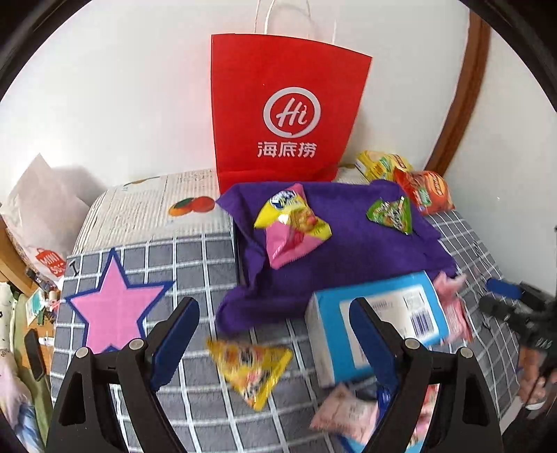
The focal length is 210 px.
Q1. Between the surface at (181, 393) and the surface at (300, 290), which is nearer the lens?
A1. the surface at (181, 393)

Q2. Find the pink star. Give the pixel, then the depth in inches.
A2. (113, 307), 8.3 in

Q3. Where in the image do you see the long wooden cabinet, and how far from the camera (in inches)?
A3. not in view

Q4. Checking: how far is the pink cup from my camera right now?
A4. not visible

Q5. what's the real distance the surface at (383, 346) to the surface at (140, 90)
A5. 18.0 in

